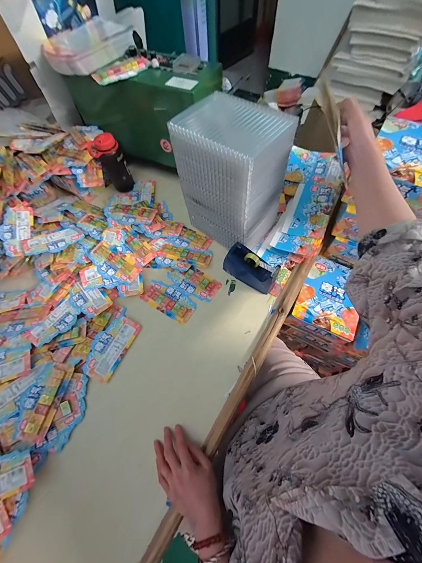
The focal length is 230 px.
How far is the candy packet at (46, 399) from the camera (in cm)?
48.7
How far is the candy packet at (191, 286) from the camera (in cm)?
61.4
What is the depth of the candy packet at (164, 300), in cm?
59.5
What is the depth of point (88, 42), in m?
0.585
